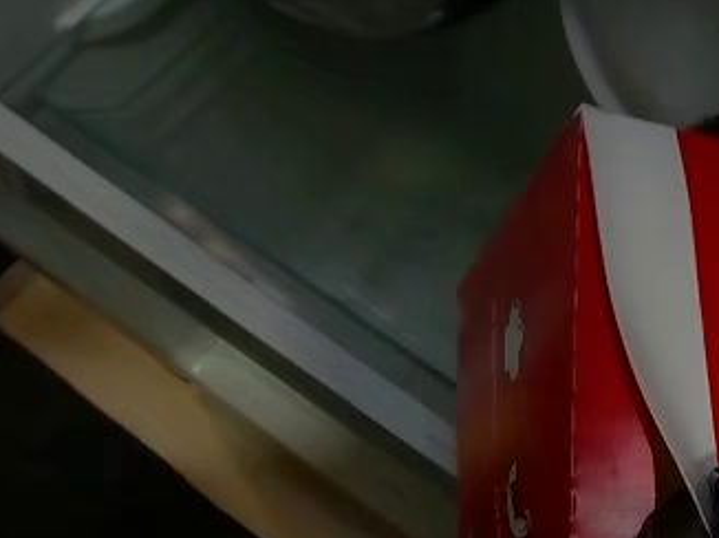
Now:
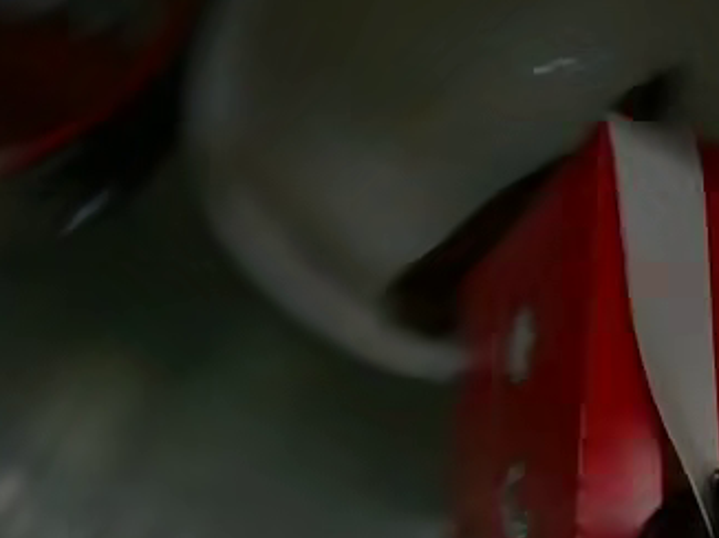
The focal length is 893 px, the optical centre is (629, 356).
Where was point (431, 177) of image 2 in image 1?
out of view
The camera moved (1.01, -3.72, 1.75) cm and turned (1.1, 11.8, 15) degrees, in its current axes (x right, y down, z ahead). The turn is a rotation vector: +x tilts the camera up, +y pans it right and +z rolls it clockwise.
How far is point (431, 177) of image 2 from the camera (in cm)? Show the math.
Same point in image 1: out of view, so can't triangulate
Depth: about 27.6 cm
